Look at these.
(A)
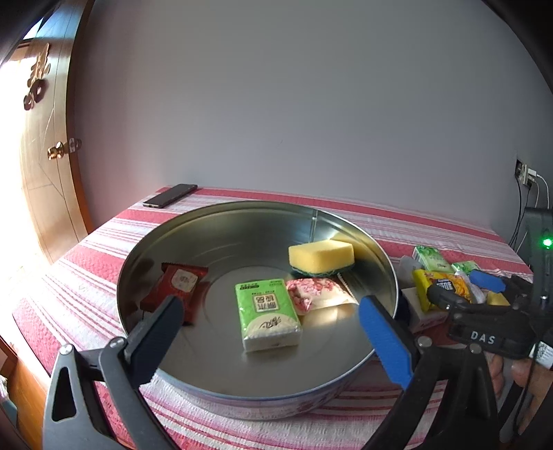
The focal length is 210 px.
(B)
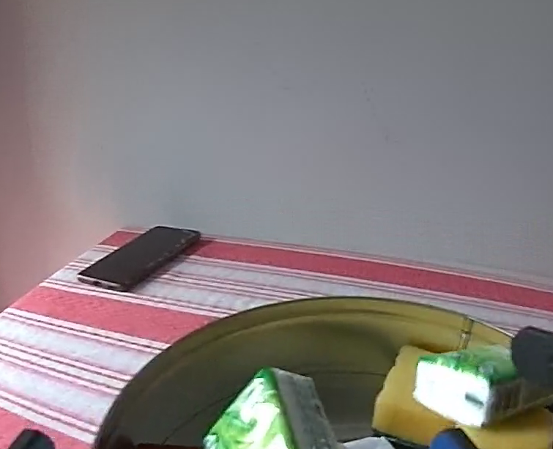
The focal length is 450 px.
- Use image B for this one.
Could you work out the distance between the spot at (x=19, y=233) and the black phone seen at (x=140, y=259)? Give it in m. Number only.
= 0.335
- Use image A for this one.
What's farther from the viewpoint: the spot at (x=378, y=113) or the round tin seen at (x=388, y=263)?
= spot at (x=378, y=113)
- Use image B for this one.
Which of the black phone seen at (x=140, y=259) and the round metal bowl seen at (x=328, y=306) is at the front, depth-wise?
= round metal bowl
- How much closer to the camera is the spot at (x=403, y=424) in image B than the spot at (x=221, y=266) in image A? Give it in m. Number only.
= 0.039
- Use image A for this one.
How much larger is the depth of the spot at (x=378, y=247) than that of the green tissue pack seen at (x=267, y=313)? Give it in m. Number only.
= 0.029
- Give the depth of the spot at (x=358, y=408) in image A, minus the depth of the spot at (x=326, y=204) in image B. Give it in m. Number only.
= -0.423
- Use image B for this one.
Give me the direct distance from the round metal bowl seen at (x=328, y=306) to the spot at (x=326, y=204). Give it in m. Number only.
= 0.261
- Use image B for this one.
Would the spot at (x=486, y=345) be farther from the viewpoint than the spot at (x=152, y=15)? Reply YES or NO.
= NO
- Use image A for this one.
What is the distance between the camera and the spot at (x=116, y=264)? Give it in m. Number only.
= 0.264
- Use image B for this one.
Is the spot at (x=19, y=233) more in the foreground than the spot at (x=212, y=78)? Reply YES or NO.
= NO
